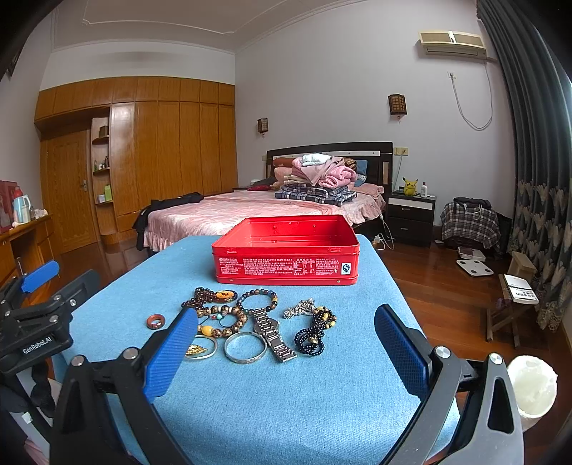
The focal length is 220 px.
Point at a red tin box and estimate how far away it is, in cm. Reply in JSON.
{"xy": [286, 250], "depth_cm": 33.7}
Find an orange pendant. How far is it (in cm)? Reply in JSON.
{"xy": [226, 294], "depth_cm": 32.7}
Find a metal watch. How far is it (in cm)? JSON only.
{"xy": [272, 330], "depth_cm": 24.4}
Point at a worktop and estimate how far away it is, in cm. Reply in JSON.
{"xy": [250, 393], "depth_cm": 16.5}
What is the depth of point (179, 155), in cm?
299.6
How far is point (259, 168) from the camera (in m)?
3.57
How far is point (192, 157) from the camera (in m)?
3.19
